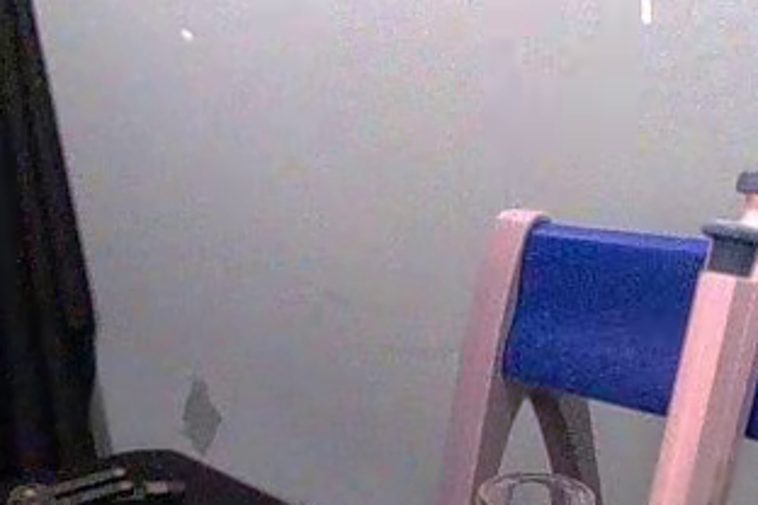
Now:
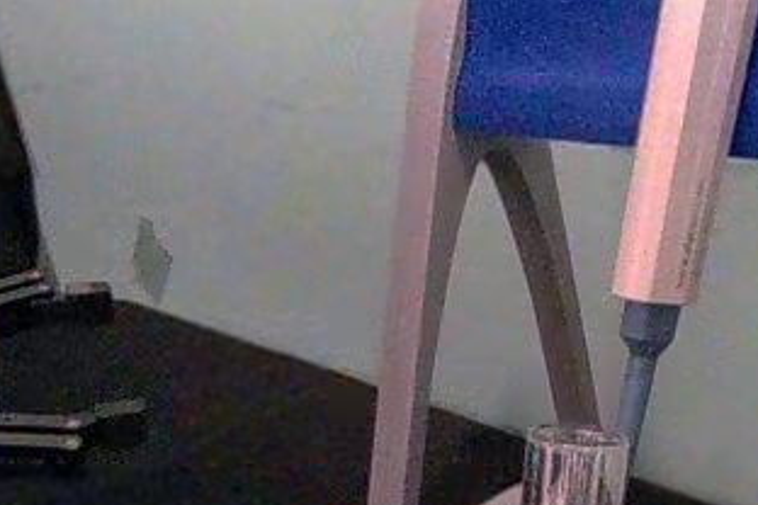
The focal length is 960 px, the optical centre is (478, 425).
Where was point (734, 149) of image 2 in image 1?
[749, 433]
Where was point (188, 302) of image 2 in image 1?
[235, 460]
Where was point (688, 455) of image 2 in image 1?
out of view
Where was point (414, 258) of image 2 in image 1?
[460, 485]
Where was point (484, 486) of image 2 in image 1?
out of view
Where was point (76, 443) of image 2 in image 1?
out of view
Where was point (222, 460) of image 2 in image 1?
out of view
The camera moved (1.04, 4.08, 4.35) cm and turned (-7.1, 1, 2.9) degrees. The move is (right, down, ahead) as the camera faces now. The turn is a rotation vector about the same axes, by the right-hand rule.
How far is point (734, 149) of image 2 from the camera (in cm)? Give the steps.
In image 1: (749, 433)
Lens distortion: small
Corrected for the turn = (749, 433) rotated by (7.1, -1, -2.9) degrees = (730, 300)
Shift in y = 300 − 149 = 151 px
Pixels from centre = 300 − 425 = -125 px
Depth = (focal length × move down − pixels from centre × move ahead) ÷ shift = (960 × 4.08 − (-125) × 4.35) ÷ 151 = (3916.8 − (-543.75)) ÷ 151 = 4460.55 ÷ 151 = 29.5 cm
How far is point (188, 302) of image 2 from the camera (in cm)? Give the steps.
In image 1: (235, 460)
Lens distortion: small
Corrected for the turn = (235, 460) rotated by (7.1, -1, -2.9) degrees = (216, 354)
Shift in y = 354 − 302 = 52 px
Pixels from centre = 354 − 425 = -71 px
Depth = (focal length × move down − pixels from centre × move ahead) ÷ shift = (960 × 4.08 − (-71) × 4.35) ÷ 52 = (3916.8 − (-308.85)) ÷ 52 = 4225.65 ÷ 52 = 81.3 cm
